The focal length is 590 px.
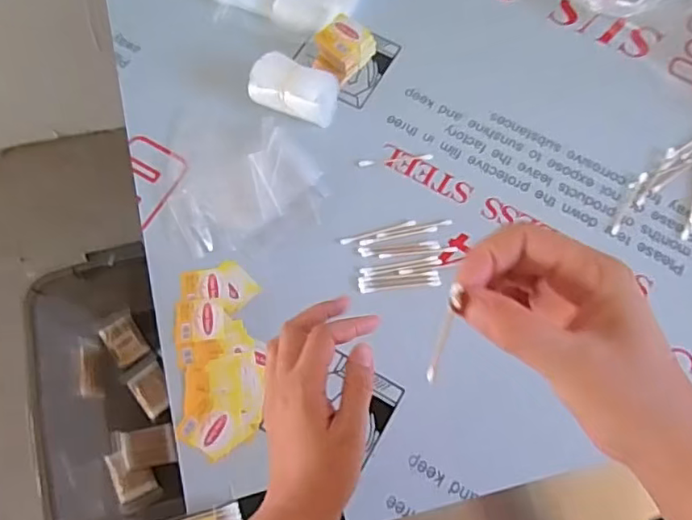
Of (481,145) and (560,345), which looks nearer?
(560,345)

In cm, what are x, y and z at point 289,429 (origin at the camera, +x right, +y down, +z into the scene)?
(-3.7, 11.0, 38.4)

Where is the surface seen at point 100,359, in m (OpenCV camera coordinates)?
(-0.383, 0.155, 0.912)

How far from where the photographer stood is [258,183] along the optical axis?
55.6 cm

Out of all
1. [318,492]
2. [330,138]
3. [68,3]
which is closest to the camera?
[318,492]

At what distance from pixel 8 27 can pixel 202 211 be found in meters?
0.68

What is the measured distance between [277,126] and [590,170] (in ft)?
1.01

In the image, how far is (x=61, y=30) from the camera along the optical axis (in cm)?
99.2

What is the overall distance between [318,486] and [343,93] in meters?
0.39

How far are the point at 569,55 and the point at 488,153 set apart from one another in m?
0.15

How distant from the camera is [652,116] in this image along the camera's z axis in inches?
23.59

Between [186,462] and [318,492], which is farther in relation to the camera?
[186,462]

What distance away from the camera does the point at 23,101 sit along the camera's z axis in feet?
3.32

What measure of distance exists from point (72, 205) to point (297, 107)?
0.64 m

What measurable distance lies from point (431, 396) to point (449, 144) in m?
0.24

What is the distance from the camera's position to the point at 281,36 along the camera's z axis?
2.016ft

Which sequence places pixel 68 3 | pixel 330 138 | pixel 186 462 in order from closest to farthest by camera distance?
pixel 186 462 < pixel 330 138 < pixel 68 3

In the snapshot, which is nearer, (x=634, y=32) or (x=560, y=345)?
(x=560, y=345)

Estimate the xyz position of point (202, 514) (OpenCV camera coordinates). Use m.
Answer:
(-0.114, 0.201, 0.468)

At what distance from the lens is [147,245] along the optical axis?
54.5cm

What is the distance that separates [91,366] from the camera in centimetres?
90.1

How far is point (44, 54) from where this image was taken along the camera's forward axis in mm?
996

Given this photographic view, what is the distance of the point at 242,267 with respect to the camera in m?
0.54
